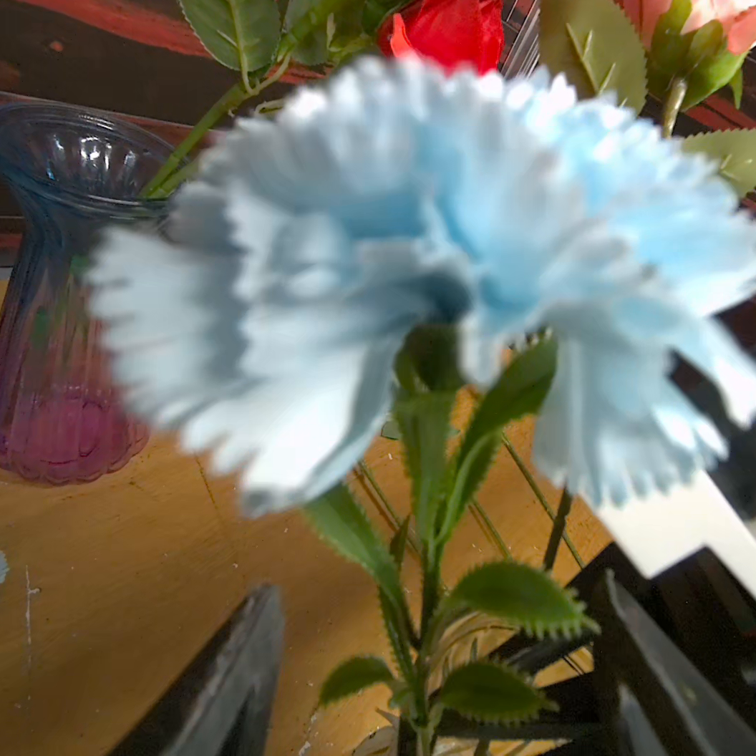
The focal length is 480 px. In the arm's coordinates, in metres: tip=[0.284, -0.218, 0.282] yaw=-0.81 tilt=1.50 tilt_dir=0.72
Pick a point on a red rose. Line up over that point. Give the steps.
Red rose: at (449, 29)
Going straight down, the gripper lands: below the picture
Error right in the picture ≈ -0.031 m
Error up in the picture ≈ 0.140 m
Picture right, in the arm's axes = (cos(yaw), sin(yaw)) = (cos(-0.81), sin(-0.81)) = (0.689, -0.724)
Picture up, in the arm's axes = (-sin(yaw), cos(yaw)) = (0.724, 0.689)
Move = error right * picture right + error up * picture up = -0.031 * (0.689, -0.724) + 0.140 * (0.724, 0.689) = (0.080, 0.119) m
Target = tip + move = (0.284, -0.218) + (0.080, 0.119) = (0.364, -0.099) m
Length of the move = sqrt(0.080^2 + 0.119^2) = 0.143 m
Lined up to begin with (within 0.02 m)? 0.143 >= 0.02, so no
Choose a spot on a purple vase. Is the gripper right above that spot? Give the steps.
Purple vase: at (77, 163)
Going straight down, the gripper lands: below the picture
Error right in the picture ≈ -0.191 m
Error up in the picture ≈ 0.227 m
Picture right, in the arm's axes = (cos(yaw), sin(yaw)) = (cos(-0.81), sin(-0.81)) = (0.689, -0.724)
Picture up, in the arm's axes = (-sin(yaw), cos(yaw)) = (0.724, 0.689)
Move = error right * picture right + error up * picture up = -0.191 * (0.689, -0.724) + 0.227 * (0.724, 0.689) = (0.033, 0.295) m
Target = tip + move = (0.284, -0.218) + (0.033, 0.295) = (0.317, 0.077) m
Length of the move = sqrt(0.033^2 + 0.295^2) = 0.297 m
Lined up (within 0.02 m)? 0.297 >= 0.02, so no
